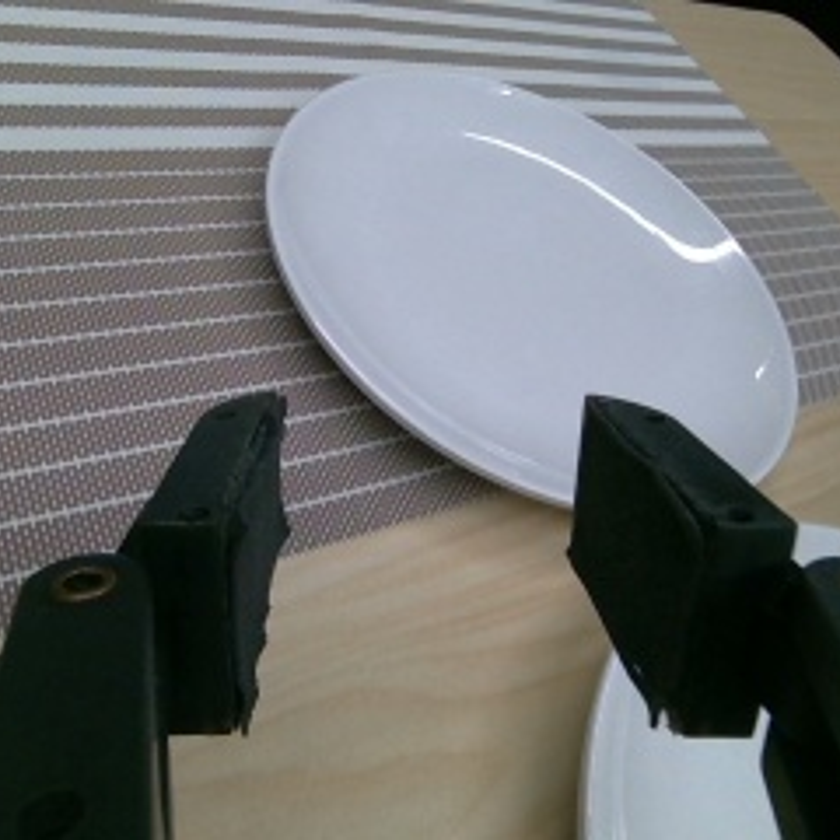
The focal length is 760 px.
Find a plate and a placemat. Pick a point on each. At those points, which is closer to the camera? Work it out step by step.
Plate: pixel (519, 278), depth: about 27.7 cm
Placemat: pixel (29, 138), depth: about 24.1 cm
Depths: 24.1 < 27.7
Closer to the camera: placemat
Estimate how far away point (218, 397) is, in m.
0.211
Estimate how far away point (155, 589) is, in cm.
7.4
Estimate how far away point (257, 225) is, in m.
0.253
